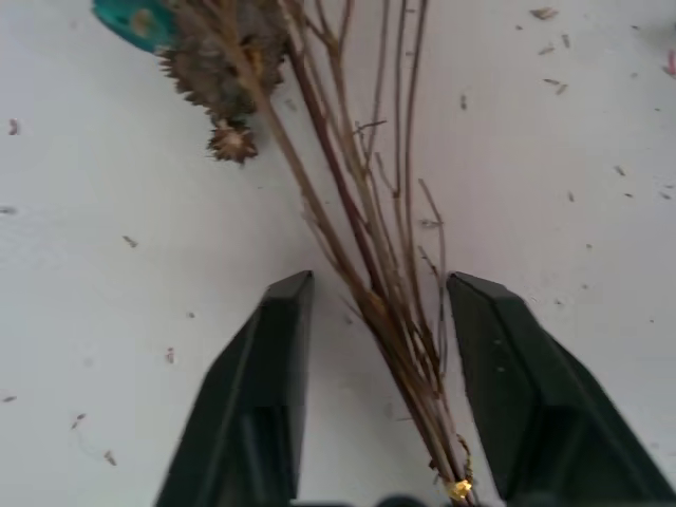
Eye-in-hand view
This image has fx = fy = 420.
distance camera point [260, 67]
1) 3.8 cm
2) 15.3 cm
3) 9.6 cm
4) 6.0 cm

3)

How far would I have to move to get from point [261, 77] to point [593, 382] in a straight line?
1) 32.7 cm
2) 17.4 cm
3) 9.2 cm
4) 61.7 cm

3)

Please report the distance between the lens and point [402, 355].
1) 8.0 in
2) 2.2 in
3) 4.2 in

3)

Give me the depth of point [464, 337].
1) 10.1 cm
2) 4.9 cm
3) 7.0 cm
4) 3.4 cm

1)

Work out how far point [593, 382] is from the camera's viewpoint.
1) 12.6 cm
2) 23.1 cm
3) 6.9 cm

3)

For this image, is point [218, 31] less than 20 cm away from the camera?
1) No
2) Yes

2)

